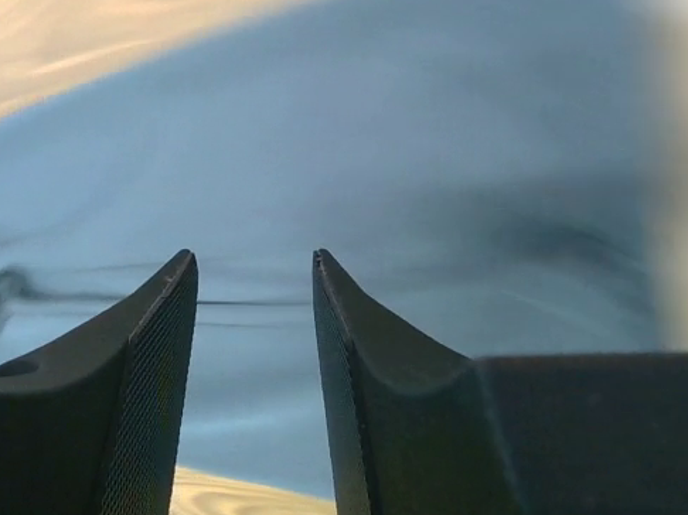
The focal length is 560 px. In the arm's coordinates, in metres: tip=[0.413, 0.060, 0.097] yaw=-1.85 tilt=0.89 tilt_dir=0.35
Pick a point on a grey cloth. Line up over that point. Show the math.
Grey cloth: at (445, 125)
Where the gripper would land: (386, 204)
Error right in the picture ≈ 0.021 m
Error up in the picture ≈ 0.031 m
Picture right, in the arm's axes = (cos(yaw), sin(yaw)) = (cos(-1.85), sin(-1.85)) = (-0.276, -0.961)
Picture up, in the arm's axes = (-sin(yaw), cos(yaw)) = (0.961, -0.276)
Move = error right × picture right + error up × picture up = 0.021 × (-0.276, -0.961) + 0.031 × (0.961, -0.276) = (0.024, -0.029) m
Goal = tip + move = (0.413, 0.060) + (0.024, -0.029) = (0.437, 0.031) m
Distance to move = √(0.024² + (-0.029)²) = 0.038 m
Lined up already (within 0.02 m)? 0.038 ≥ 0.02, so no
